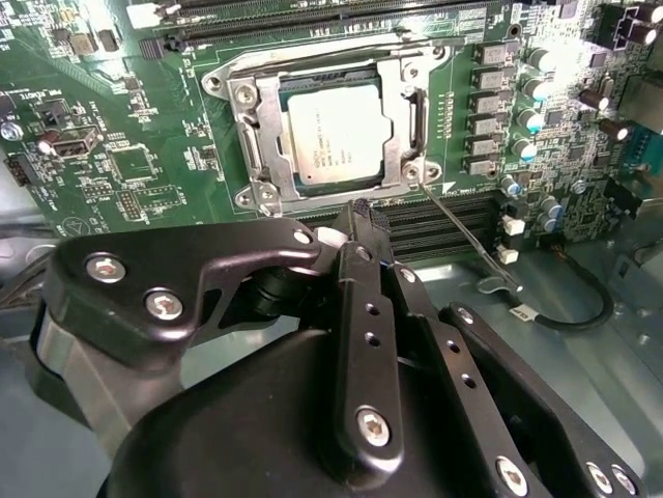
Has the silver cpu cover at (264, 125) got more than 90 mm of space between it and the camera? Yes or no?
Yes.
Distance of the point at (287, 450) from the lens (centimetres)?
Approximately 6.3 cm.
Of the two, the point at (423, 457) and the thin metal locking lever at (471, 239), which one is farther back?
The thin metal locking lever at (471, 239) lies farther out.
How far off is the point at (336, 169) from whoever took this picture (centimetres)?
That's 18.9 cm.
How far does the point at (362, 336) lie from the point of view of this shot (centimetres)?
Depth: 8.3 cm.
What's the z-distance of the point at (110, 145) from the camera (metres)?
0.179 m from the camera.
